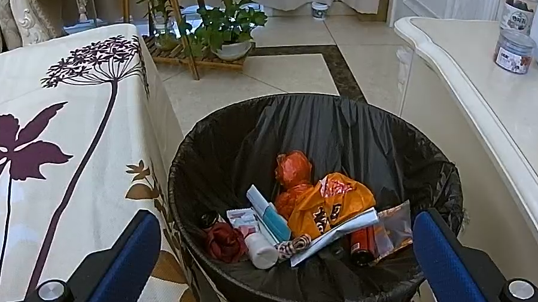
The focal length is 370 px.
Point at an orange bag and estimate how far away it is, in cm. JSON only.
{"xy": [339, 197], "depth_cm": 33.9}
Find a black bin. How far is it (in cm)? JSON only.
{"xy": [228, 154], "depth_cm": 40.0}
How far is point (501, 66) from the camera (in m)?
0.557
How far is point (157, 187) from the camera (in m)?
0.230
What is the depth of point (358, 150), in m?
0.407
